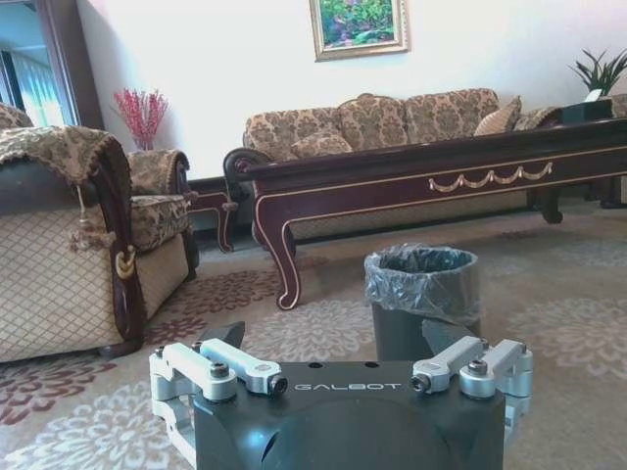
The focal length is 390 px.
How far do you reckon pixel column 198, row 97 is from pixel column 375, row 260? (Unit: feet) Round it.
9 feet
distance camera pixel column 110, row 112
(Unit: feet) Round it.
10 feet
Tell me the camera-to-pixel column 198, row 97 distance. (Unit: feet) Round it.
10 feet
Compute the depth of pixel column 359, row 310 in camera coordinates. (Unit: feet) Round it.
4 feet
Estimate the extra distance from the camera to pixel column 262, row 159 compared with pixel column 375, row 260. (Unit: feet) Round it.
5 feet
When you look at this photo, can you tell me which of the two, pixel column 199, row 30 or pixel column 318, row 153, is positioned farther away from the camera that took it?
pixel column 199, row 30
